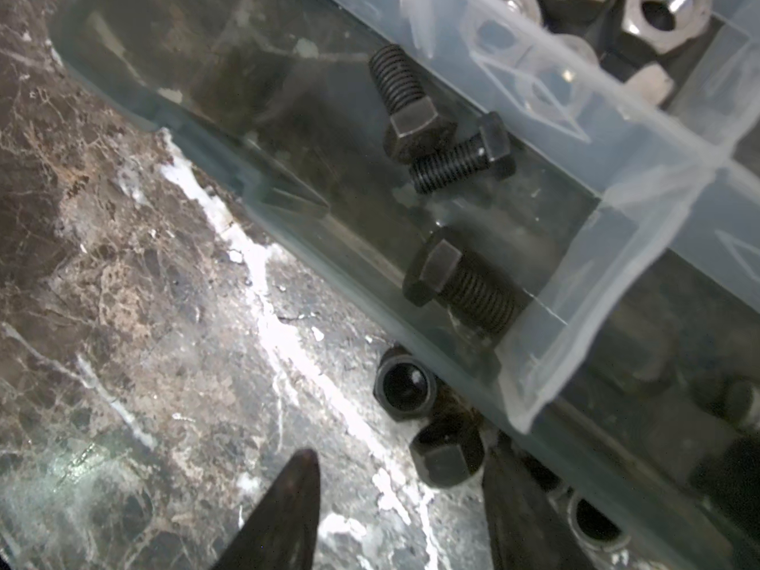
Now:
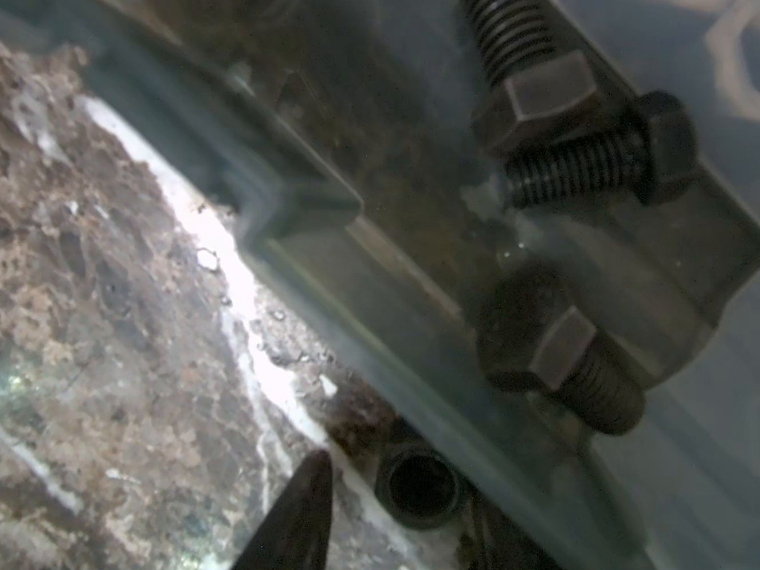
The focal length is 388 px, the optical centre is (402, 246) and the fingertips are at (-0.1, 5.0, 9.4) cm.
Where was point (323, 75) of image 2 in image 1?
[301, 131]
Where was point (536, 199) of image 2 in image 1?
[428, 186]
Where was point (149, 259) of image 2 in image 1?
[199, 261]
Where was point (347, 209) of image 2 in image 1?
[317, 204]
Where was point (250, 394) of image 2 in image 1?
[267, 346]
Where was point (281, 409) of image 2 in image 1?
[288, 355]
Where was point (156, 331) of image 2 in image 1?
[205, 309]
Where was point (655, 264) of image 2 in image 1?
[524, 222]
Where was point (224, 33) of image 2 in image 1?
[241, 116]
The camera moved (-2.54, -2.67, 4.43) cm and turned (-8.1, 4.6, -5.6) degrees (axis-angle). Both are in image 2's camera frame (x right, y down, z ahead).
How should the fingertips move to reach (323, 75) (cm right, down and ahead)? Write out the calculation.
Same point in image 1: (301, 131)
Lens distortion: small
Without the rotation = (301, 131) rotated by (8.1, -4.6, 5.6) degrees = (276, 53)
Shift in x = 276 - 323 = -47 px
Pixels from centre = 276 - 402 = -126 px
Depth = (focal length × move right - pixels from centre × move ahead) / shift = (388 × (-2.54) - (-126) × 4.43) / (-47) = (-985.52 - (-558.18)) / (-47) = -427.34 / (-47) = 9.1 cm
Right of the camera ≈ -1.9 cm
Down from the camera ≈ -3.8 cm
Offset = (right, down, depth) - fingertips = (-1.9, -3.8, 9.1) - (-0.1, 5.0, 9.4) = (-1.8, -8.8, -0.3) cm
Would closing now pinch that exact spot? no
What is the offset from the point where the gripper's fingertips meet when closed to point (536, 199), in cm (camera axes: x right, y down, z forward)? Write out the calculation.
Same point in image 1: (428, 186)
Lens distortion: small
Without the rotation = (428, 186) rotated by (8.1, -4.6, 5.6) degrees = (406, 130)
Shift in x = 406 - 536 = -130 px
Pixels from centre = 406 - 402 = 4 px
Depth = (focal length × move right - pixels from centre × move ahead) / shift = (388 × (-2.54) - 4 × 4.43) / (-130) = (-985.52 - 17.72) / (-130) = -1003.24 / (-130) = 7.7 cm
Right of the camera = (x - centre x) × depth / focal length = (536 - 402) × 7.7 / 388 = 2.7 cm
Down from the camera = (y - centre y) × depth / focal length = (199 - 246) × 7.7 / 388 = -0.9 cm
Offset = (right, down, depth) - fingertips = (2.7, -0.9, 7.7) - (-0.1, 5.0, 9.4) = (2.8, -5.9, -1.7) cm
Would closing now pinch that exact spot? no
